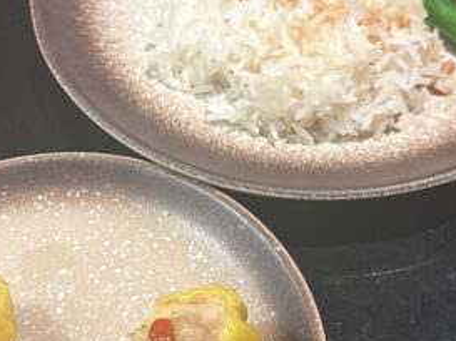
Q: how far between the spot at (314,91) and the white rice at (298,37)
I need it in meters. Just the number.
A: 0.028
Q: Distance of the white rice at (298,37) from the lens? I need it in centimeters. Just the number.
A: 56.0
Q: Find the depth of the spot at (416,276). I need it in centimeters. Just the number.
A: 52.8
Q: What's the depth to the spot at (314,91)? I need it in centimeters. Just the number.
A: 54.2
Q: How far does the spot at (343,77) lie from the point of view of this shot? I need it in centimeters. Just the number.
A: 54.7
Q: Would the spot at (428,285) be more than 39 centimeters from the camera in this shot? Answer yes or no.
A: Yes
